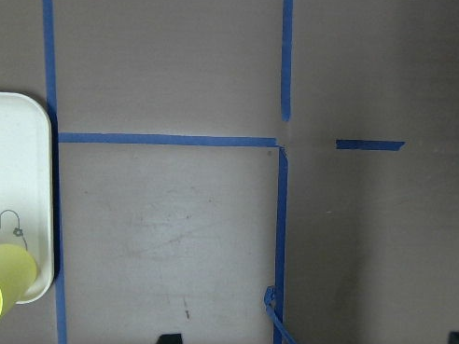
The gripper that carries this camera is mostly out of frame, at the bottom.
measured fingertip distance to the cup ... 0.375 m
